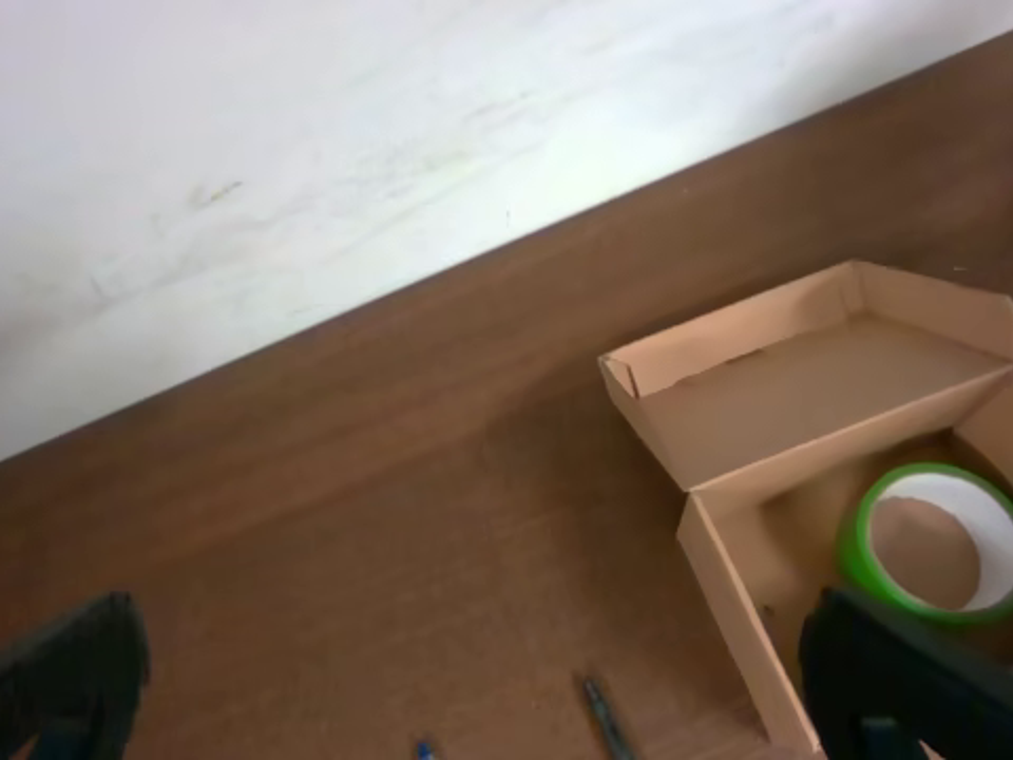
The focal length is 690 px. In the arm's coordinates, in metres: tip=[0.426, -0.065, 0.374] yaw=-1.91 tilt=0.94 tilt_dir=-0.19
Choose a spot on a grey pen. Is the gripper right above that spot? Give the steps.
Grey pen: pixel (596, 699)
Spot straight below the gripper: (601, 702)
Gap right in the image ≈ -0.004 m
Gap up in the image ≈ 0.002 m
Image right, in the arm's axes = (cos(yaw), sin(yaw)) = (cos(-1.91), sin(-1.91)) = (-0.333, -0.943)
Image up, in the arm's axes = (-sin(yaw), cos(yaw)) = (0.943, -0.333)
Move = gap right · image right + gap up · image up = -0.004 · (-0.333, -0.943) + 0.002 · (0.943, -0.333) = (0.003, 0.003) m
Target = tip + move = (0.426, -0.065) + (0.003, 0.003) = (0.429, -0.062) m
Length of the move = √(0.003² + 0.003²) = 0.004 m
Lined up (within 0.02 m)? 0.004 < 0.02, so yes
